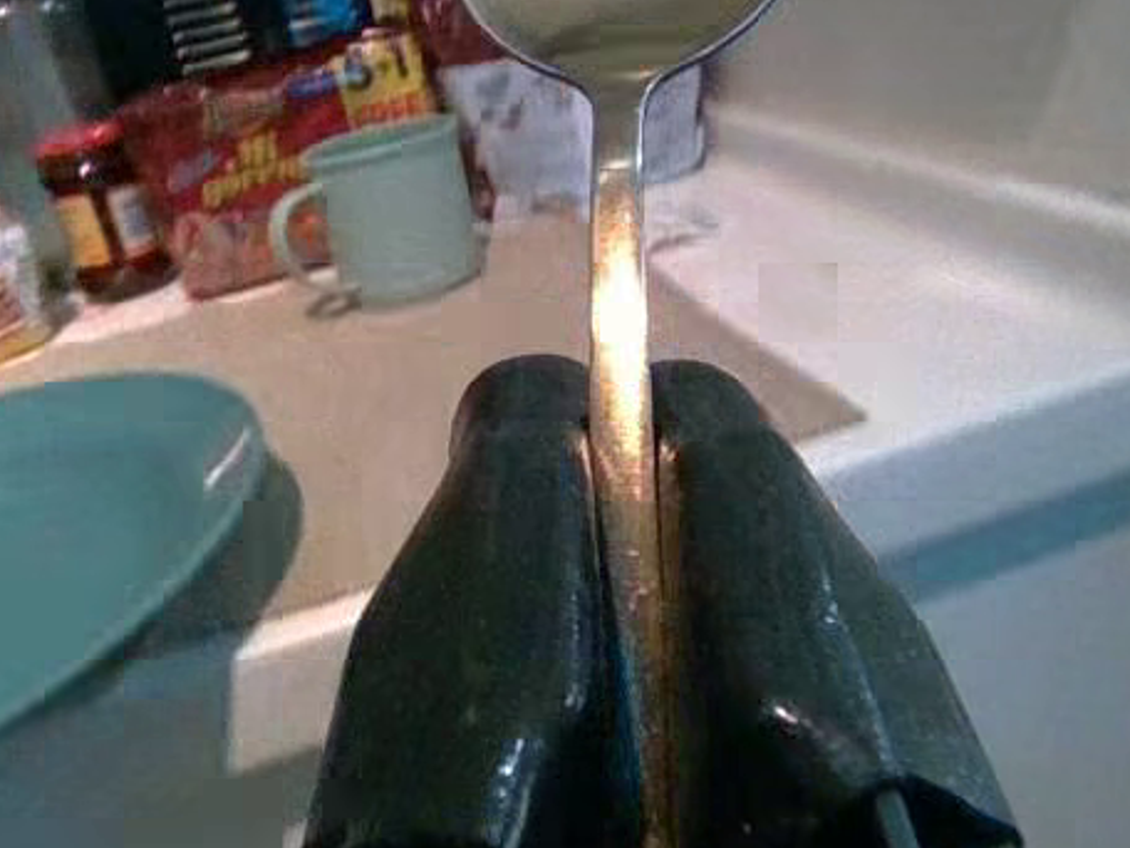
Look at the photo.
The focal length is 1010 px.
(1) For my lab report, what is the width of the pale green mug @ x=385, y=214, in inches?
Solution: Approximately 3.9 in
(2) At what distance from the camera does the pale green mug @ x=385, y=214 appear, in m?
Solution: Approximately 0.479 m
